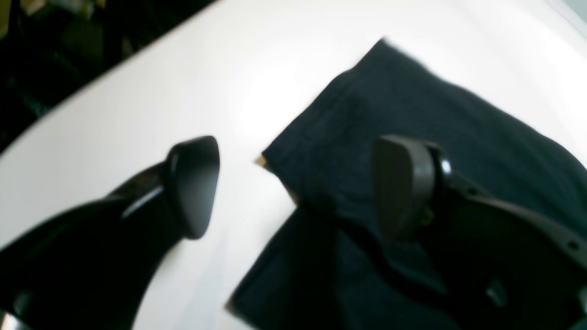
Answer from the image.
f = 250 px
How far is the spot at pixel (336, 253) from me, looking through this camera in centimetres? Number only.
14.7
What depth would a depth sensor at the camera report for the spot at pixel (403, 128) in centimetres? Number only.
19.7
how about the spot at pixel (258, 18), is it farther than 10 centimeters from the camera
yep
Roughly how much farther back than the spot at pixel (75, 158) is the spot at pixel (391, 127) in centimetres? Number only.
3.8
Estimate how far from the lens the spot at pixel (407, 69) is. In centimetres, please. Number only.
22.1
